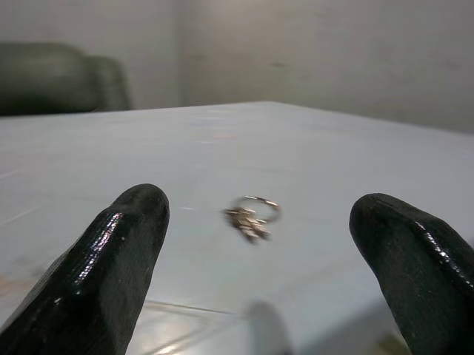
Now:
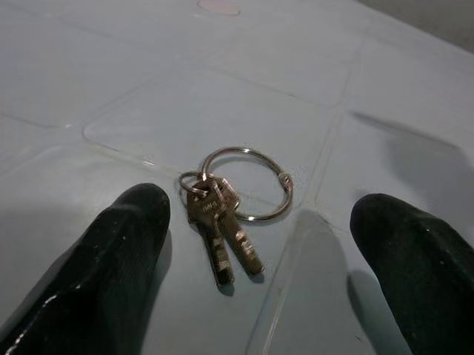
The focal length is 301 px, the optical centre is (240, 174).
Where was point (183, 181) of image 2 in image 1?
[227, 209]
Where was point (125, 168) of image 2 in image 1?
[200, 208]
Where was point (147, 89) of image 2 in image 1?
[198, 180]
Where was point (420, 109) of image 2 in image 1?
[359, 162]
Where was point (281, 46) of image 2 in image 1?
[267, 147]
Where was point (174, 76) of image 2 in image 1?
[210, 172]
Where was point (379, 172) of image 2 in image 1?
[329, 193]
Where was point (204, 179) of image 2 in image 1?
[237, 206]
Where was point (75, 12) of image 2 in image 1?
[149, 154]
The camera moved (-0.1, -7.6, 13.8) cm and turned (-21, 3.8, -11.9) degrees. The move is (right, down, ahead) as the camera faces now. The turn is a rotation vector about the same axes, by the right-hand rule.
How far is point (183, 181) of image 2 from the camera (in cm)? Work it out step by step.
Match in image 1: (227, 209)
Lens distortion: small
Without the rotation = (227, 209) rotated by (21, -3.8, 11.9) degrees = (211, 92)
Disparity in y = 92 − 181 = -89 px
Pixels from centre = 92 − 174 = -82 px
Depth = (focal length × move down − pixels from centre × move ahead) / disparity = (301 × (-7.6) − (-82) × 13.8) / (-89) = (-2287.6 − (-1131.6)) / (-89) = -1156 / (-89) = 13.0 cm
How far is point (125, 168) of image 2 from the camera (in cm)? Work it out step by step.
Match in image 1: (200, 208)
Lens distortion: small
Without the rotation = (200, 208) rotated by (21, -3.8, 11.9) degrees = (183, 85)
Disparity in y = 85 − 168 = -83 px
Pixels from centre = 85 − 174 = -89 px
Depth = (focal length × move down − pixels from centre × move ahead) / disparity = (301 × (-7.6) − (-89) × 13.8) / (-83) = (-2287.6 − (-1228.2)) / (-83) = -1059.4 / (-83) = 12.8 cm
